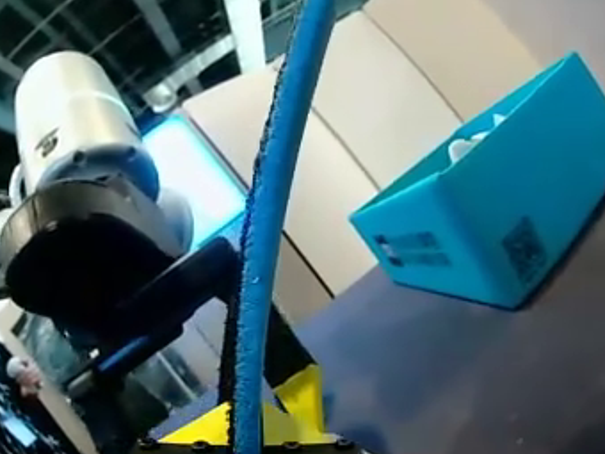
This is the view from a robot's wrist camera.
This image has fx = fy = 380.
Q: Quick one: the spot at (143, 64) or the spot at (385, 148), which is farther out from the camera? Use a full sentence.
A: Checking the spot at (385, 148) against the spot at (143, 64), the farther from the camera turns out to be the spot at (143, 64).
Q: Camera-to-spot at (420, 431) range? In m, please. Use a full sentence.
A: Relative to the camera, the spot at (420, 431) sits at a depth of 0.24 m.
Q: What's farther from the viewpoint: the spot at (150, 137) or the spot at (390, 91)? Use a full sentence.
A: Ranking the spot at (150, 137) and the spot at (390, 91) by depth, the farther comes out as the spot at (390, 91).
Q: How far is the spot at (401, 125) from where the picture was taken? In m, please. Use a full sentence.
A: Looking through the camera, the spot at (401, 125) is about 2.29 m away.
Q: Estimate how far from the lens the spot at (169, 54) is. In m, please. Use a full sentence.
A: The distance from the camera to the spot at (169, 54) is 5.33 m.
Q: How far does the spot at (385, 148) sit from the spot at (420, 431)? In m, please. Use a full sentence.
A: The vector from the spot at (420, 431) to the spot at (385, 148) has a length of 2.17 m.
